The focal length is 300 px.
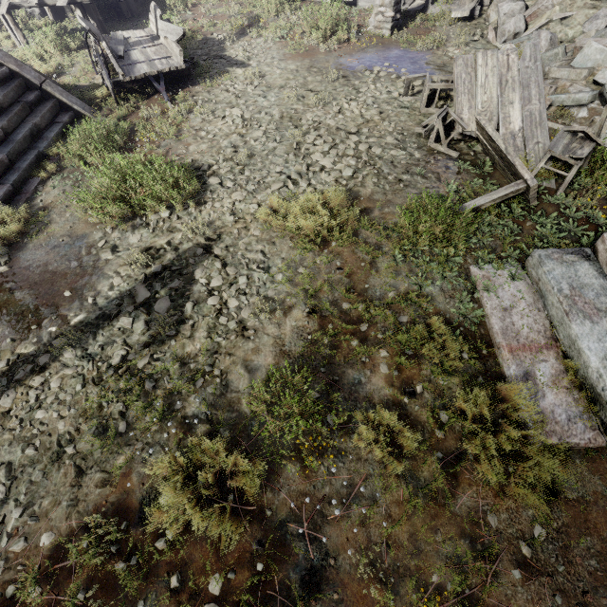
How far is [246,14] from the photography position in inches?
437

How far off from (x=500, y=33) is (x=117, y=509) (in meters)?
12.9

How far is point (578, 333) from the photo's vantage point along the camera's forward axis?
137 inches

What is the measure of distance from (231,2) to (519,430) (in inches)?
633

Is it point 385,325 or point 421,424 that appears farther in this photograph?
point 385,325

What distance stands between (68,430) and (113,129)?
645 centimetres

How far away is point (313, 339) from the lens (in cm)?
395

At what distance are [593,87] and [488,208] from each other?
422cm

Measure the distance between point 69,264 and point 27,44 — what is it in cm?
1127

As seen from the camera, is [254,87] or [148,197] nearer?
[148,197]

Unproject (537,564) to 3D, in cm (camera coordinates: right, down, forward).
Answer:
(226, 253, 294)

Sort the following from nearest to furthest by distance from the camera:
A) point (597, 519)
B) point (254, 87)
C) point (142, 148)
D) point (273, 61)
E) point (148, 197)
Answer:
point (597, 519) < point (148, 197) < point (142, 148) < point (254, 87) < point (273, 61)

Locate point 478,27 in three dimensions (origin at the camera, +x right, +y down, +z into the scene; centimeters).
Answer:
(529, -833, 918)

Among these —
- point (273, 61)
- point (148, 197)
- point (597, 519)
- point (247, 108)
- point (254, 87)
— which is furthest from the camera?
point (273, 61)

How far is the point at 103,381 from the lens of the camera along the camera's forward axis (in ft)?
12.3

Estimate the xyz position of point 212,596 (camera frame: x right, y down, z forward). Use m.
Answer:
(-0.81, 2.61, 2.71)

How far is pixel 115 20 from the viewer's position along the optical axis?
11609 millimetres

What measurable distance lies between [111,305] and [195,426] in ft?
7.96

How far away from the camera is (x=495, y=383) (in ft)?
11.8

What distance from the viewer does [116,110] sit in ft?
24.4

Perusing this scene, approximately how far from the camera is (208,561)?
9.22ft

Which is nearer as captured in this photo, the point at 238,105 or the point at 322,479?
the point at 322,479

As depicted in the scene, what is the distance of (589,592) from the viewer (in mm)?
2793
